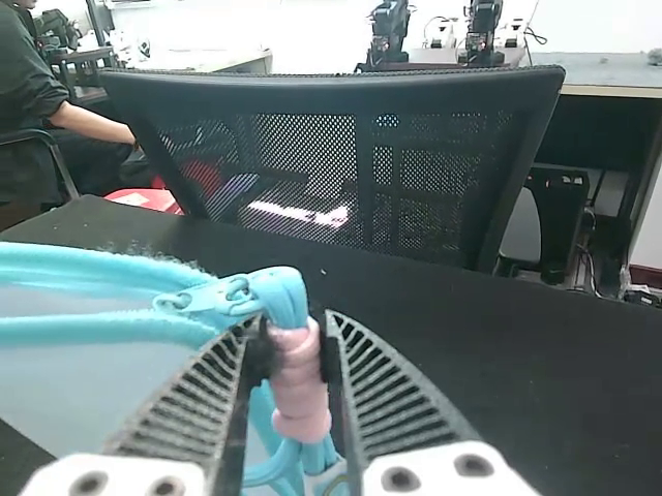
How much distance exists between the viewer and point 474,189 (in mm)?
452

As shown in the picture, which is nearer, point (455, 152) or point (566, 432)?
point (566, 432)

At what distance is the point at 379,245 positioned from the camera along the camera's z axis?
51.6 cm

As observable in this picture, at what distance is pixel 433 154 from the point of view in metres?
0.440

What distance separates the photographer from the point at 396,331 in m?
0.387

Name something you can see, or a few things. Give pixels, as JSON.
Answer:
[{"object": "black mesh chair", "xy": [340, 155]}, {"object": "blue slider", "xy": [208, 301]}]

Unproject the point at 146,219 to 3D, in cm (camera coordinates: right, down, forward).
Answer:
(-23.9, -3.6, 58.1)

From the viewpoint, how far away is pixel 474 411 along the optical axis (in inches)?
12.54

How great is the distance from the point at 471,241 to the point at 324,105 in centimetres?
20.5

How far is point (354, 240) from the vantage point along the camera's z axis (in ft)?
1.705

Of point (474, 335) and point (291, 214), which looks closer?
point (474, 335)

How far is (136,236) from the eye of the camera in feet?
1.797

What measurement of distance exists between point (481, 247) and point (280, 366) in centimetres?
39.3

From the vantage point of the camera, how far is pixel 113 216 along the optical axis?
595 mm

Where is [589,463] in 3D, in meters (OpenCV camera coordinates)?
(0.152, 0.130, 0.283)

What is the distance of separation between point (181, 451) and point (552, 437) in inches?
11.23

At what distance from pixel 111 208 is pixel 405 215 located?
0.389 m
